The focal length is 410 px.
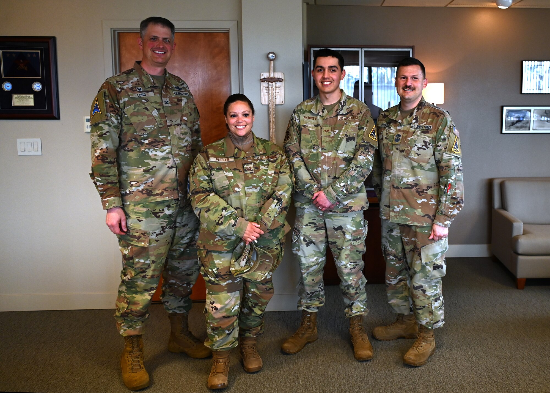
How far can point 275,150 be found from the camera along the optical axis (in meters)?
2.32

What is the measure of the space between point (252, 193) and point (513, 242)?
2610 mm

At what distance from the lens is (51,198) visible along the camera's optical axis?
10.2 feet

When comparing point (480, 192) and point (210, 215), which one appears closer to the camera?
point (210, 215)

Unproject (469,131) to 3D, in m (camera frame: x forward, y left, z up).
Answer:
(4.30, -2.05, 0.69)

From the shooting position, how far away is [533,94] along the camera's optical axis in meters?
4.24

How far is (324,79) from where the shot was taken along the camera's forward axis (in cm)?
238

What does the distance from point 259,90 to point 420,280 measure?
1665 mm

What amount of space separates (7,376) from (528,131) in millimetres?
4905

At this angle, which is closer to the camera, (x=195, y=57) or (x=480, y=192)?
(x=195, y=57)

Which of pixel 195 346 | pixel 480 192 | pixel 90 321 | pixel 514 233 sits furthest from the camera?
pixel 480 192

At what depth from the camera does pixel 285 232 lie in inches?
90.4

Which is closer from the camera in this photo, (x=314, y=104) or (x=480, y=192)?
(x=314, y=104)

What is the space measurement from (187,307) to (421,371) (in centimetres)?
141

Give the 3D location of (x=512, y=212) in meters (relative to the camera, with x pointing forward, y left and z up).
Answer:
(3.99, -2.33, -0.16)

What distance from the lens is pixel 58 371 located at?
2346mm

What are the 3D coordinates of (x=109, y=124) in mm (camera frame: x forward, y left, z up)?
(2094, 852, 368)

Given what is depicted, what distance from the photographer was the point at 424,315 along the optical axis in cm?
238

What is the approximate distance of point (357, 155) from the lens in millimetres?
2365

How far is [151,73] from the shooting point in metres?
2.25

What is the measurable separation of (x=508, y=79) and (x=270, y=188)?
3.40m

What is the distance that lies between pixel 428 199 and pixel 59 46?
2.76m

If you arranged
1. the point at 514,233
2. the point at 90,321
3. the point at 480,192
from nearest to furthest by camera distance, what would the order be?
the point at 90,321
the point at 514,233
the point at 480,192
